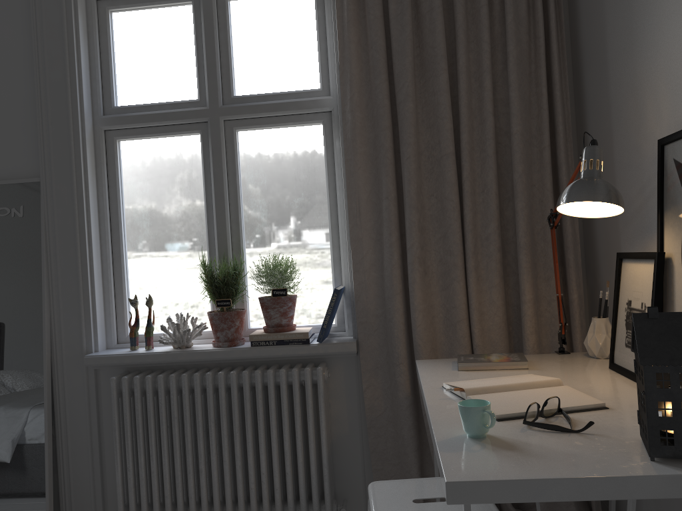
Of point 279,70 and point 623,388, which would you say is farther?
point 279,70

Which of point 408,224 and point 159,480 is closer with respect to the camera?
point 408,224

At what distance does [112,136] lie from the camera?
99.0 inches

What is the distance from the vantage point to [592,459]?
1.00 meters

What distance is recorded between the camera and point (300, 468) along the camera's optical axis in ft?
7.27

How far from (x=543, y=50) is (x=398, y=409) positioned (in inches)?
55.8

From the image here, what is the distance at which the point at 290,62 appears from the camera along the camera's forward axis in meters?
2.48

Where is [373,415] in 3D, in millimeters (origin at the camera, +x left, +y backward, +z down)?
(-126, -2251, 618)

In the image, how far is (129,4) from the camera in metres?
2.51

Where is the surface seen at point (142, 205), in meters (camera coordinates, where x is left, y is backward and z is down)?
(0.85, -2.53, -0.20)

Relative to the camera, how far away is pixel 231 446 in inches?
89.9

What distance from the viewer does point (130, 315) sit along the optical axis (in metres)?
2.43

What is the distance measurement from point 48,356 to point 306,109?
1443mm

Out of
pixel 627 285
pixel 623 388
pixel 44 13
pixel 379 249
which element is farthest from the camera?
pixel 44 13

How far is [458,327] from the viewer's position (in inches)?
84.5

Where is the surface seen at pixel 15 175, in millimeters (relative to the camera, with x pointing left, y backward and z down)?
(1350, -2450, -324)

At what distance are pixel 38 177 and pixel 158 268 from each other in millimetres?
604

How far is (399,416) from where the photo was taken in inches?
85.8

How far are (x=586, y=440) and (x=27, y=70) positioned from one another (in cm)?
247

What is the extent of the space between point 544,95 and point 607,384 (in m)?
1.12

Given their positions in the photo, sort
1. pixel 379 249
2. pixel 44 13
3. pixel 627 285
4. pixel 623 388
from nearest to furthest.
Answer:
pixel 623 388 < pixel 627 285 < pixel 379 249 < pixel 44 13

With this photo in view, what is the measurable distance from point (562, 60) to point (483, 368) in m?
1.17

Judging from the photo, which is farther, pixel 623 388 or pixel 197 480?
pixel 197 480
